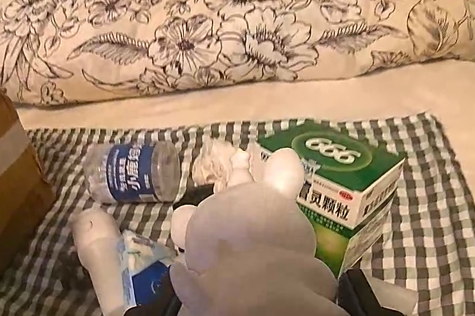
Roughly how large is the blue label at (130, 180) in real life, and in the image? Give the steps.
Physical span ~ 5.6 cm
Edge pixels: (130, 144), (131, 200)
Apparent span = sqrt((131 - 130)**2 + (200 - 144)**2) = 56 px
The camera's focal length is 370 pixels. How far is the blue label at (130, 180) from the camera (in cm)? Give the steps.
Distance from the camera = focal length * physical span / apparent span = 370 * 5.6 / 56 = 37.0 cm
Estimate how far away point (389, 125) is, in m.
0.402
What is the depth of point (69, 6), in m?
0.487
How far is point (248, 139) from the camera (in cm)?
41.1
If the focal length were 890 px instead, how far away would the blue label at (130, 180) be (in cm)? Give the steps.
Distance from the camera = focal length * physical span / apparent span = 890 * 5.6 / 56 = 89.0 cm
